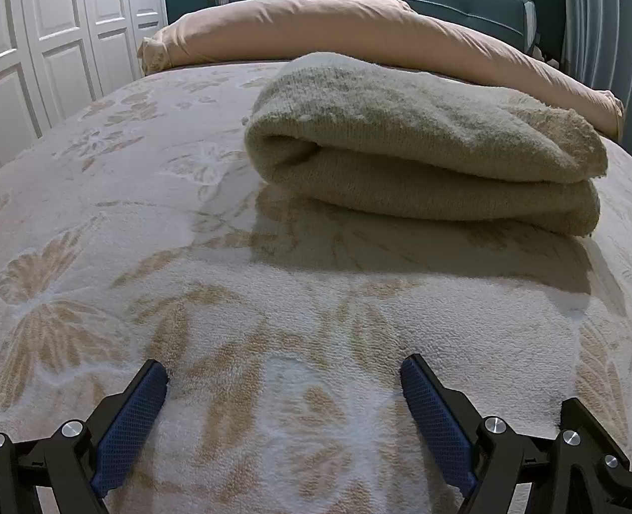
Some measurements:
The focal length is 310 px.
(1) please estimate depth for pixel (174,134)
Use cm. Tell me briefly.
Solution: Its depth is about 26.2 centimetres.
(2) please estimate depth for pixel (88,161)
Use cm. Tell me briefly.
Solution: Its depth is about 22.7 centimetres.
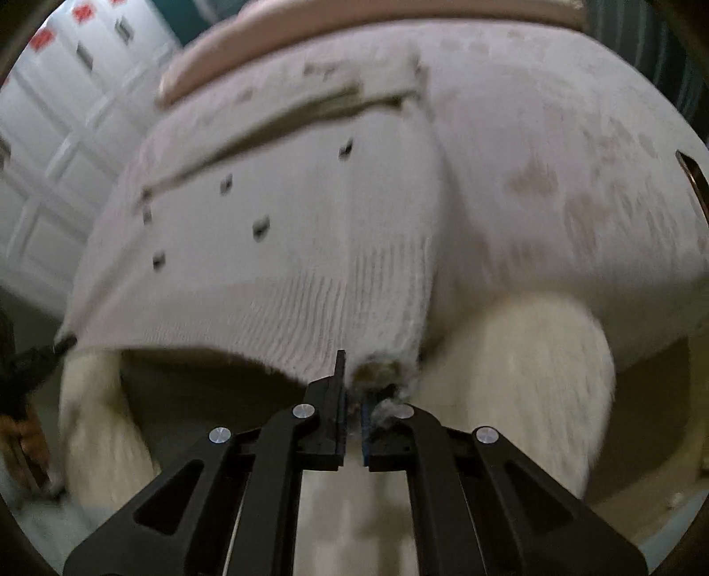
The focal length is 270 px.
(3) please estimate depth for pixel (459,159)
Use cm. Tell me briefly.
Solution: Its depth is about 22.8 centimetres.
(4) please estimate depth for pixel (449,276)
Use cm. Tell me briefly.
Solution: Its depth is about 19.1 centimetres.
